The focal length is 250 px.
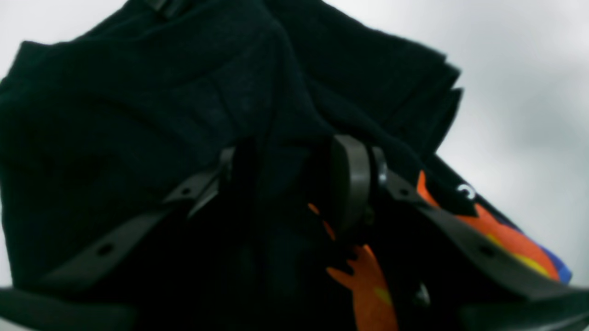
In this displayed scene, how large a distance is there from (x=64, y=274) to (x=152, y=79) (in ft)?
0.335

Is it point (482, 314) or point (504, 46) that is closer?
point (482, 314)

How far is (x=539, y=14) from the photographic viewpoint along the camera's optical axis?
0.453 ft

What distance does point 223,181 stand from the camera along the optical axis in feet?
0.290

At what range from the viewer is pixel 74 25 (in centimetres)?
15.3

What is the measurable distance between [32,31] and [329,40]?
188mm

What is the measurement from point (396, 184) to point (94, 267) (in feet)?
0.282

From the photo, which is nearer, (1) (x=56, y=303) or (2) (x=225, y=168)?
(1) (x=56, y=303)

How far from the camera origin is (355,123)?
0.124 m

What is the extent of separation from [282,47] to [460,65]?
10.3cm

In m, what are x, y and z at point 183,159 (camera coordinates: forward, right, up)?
(0.119, -0.055, 0.004)

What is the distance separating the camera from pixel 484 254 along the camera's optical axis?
0.058m

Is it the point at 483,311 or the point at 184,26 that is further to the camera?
the point at 184,26

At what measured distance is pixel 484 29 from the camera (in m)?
0.141

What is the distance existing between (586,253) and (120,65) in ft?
0.835

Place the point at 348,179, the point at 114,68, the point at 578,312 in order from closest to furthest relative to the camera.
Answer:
the point at 578,312
the point at 348,179
the point at 114,68

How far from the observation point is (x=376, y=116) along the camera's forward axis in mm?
128

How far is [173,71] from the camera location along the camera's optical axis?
0.125 meters

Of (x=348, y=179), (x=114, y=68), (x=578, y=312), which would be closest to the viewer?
(x=578, y=312)

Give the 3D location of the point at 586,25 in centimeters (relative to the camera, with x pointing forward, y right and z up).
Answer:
(13.6, 16.1, 8.0)

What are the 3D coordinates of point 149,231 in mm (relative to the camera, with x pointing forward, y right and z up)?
(63, -38, -16)

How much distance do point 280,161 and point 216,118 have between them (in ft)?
0.125

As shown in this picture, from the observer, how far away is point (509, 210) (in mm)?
132
